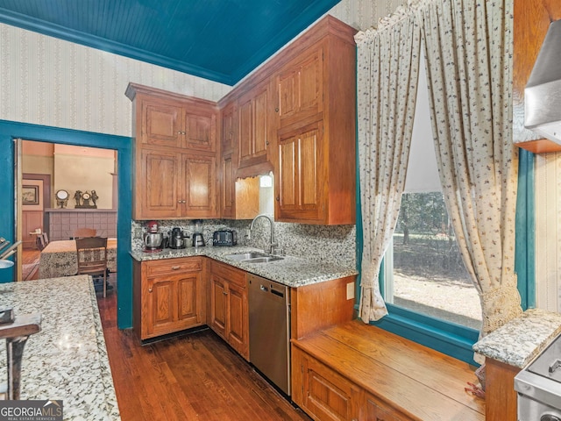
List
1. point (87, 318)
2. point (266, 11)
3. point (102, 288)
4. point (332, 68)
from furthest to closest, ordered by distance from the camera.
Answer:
point (102, 288)
point (266, 11)
point (332, 68)
point (87, 318)

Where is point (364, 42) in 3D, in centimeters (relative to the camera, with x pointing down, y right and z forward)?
(-123, 61, 219)

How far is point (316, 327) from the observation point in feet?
6.93

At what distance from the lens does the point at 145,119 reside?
10.9 ft

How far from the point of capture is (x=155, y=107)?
3.37m

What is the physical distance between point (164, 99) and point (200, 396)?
2.99 m

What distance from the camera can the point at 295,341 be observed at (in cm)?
202

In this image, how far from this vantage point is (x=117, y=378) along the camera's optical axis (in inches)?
98.5

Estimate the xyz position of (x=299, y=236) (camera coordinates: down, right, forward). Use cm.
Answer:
(25, 18, 292)

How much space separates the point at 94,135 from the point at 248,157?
1812mm

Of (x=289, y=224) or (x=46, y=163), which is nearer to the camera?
(x=289, y=224)

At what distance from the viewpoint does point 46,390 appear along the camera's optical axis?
765 millimetres

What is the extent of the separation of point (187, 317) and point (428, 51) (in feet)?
10.6

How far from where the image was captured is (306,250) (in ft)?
9.28

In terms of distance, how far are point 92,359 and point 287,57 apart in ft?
7.93

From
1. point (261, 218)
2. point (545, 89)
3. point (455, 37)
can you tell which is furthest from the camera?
point (261, 218)

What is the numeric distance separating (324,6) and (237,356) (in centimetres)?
328

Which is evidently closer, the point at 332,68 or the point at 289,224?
the point at 332,68

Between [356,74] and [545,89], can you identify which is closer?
[545,89]

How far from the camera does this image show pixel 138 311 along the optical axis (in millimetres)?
3176

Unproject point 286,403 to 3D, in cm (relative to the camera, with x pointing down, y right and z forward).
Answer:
(140, 4, 218)

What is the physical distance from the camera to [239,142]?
3.28 m

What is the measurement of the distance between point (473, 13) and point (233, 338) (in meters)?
2.92
